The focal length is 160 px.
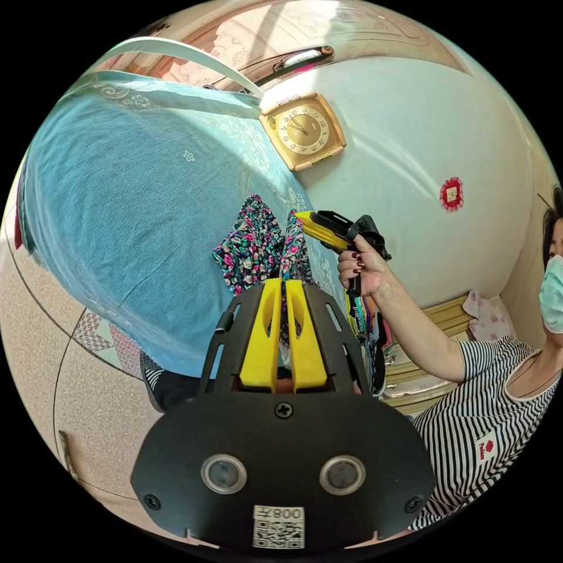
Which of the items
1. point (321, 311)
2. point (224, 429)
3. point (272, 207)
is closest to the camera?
point (224, 429)

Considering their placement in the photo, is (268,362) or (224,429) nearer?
(224,429)

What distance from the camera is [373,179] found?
79.5 centimetres

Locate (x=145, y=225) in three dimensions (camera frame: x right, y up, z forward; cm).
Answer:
(-15.5, 7.1, 13.7)

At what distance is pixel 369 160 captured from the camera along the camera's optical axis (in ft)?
2.350

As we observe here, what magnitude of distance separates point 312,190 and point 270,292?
104.5cm

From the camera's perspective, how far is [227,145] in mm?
310

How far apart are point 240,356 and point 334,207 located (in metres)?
1.137

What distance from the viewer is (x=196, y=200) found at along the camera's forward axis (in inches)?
8.28

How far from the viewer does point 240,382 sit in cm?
6.3

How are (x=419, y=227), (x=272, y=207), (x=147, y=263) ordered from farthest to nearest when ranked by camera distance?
(x=419, y=227), (x=272, y=207), (x=147, y=263)

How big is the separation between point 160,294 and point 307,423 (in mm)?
183

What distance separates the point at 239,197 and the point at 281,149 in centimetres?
65.1

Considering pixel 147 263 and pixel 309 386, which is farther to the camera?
pixel 147 263

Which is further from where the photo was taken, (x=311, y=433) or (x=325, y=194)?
(x=325, y=194)

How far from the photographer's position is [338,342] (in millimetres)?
77

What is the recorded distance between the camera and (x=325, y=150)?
27.12 inches

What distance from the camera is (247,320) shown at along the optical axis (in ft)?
0.283

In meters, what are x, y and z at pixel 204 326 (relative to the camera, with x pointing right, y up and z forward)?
(-0.101, -0.048, 0.192)

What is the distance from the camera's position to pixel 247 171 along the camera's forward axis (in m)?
0.373

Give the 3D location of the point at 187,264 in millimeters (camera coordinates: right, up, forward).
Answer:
(-118, 29, 180)

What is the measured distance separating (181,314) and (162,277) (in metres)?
0.048

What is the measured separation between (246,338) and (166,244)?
163 mm
